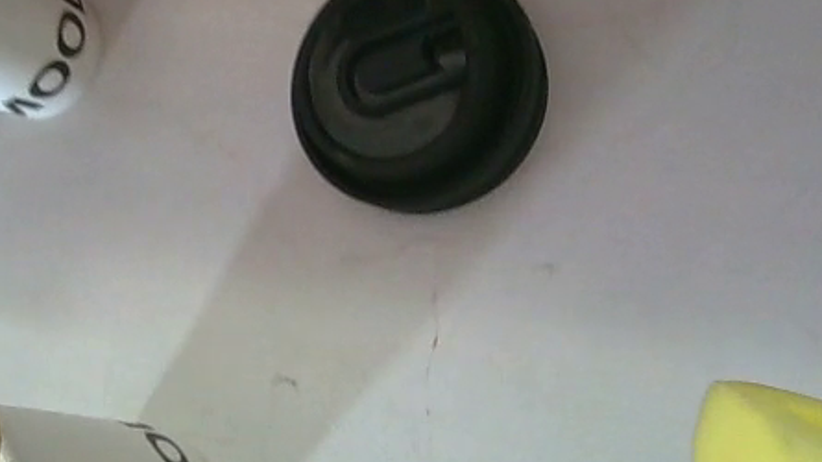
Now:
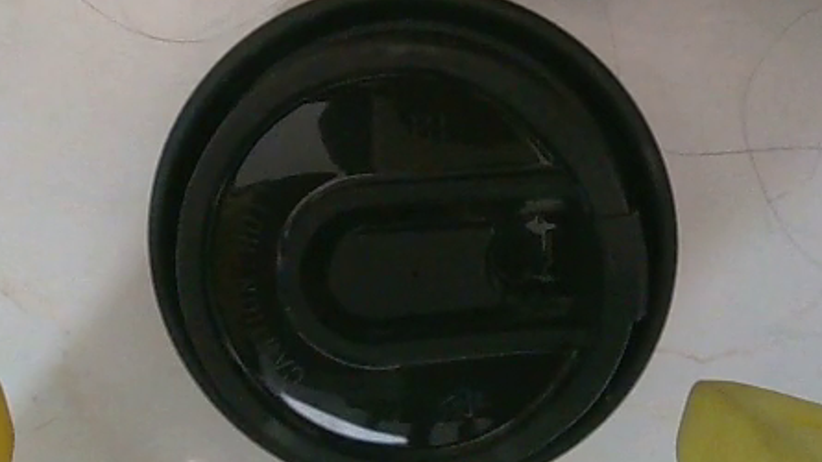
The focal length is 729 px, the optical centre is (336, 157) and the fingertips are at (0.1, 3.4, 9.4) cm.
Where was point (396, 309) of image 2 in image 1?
[384, 82]
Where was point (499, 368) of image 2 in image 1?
[435, 97]
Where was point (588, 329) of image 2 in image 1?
[471, 65]
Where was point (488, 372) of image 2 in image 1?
[431, 100]
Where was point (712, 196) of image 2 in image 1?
[595, 47]
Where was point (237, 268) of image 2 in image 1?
[319, 87]
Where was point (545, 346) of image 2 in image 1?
[453, 78]
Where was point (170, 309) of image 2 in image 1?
[298, 121]
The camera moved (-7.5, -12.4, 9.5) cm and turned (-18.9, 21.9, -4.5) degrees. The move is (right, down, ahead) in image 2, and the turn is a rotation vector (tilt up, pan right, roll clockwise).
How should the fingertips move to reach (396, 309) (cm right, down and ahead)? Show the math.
In image 1: (384, 82)
Lens distortion: small
Without the rotation = (384, 82) rotated by (18.9, -21.9, 4.5) degrees = (103, -201)
Disparity in y = -201 - 309 = -510 px
Pixels from centre = -201 - 157 = -358 px
Depth = (focal length * move down - pixels from centre * move ahead) / disparity = (729 * (-12.4) - (-358) * 9.5) / (-510) = (-9039.6 - (-3401)) / (-510) = -5638.6 / (-510) = 11.1 cm
Right of the camera = (x - centre x) * depth / focal length = (396 - 336) * 11.1 / 729 = 0.9 cm
Down from the camera = (y - centre y) * depth / focal length = (309 - 157) * 11.1 / 729 = 2.3 cm
From the fingertips = (right, down, depth) - fingertips = (0.9, 2.3, 11.1) - (0.1, 3.4, 9.4) = (0.8, -1.1, 1.7) cm
Between the fingers? no
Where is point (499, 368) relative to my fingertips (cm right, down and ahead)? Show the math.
In image 1: (435, 97)
Lens distortion: small
Without the rotation = (435, 97) rotated by (18.9, -21.9, 4.5) degrees = (161, -171)
Disparity in y = -171 - 368 = -539 px
Pixels from centre = -171 - 157 = -328 px
Depth = (focal length * move down - pixels from centre * move ahead) / disparity = (729 * (-12.4) - (-328) * 9.5) / (-539) = (-9039.6 - (-3116)) / (-539) = -5923.6 / (-539) = 11.0 cm
Right of the camera = (x - centre x) * depth / focal length = (499 - 336) * 11.0 / 729 = 2.5 cm
Down from the camera = (y - centre y) * depth / focal length = (368 - 157) * 11.0 / 729 = 3.2 cm
From the fingertips = (right, down, depth) - fingertips = (2.5, 3.2, 11.0) - (0.1, 3.4, 9.4) = (2.4, -0.2, 1.6) cm
Between the fingers? no
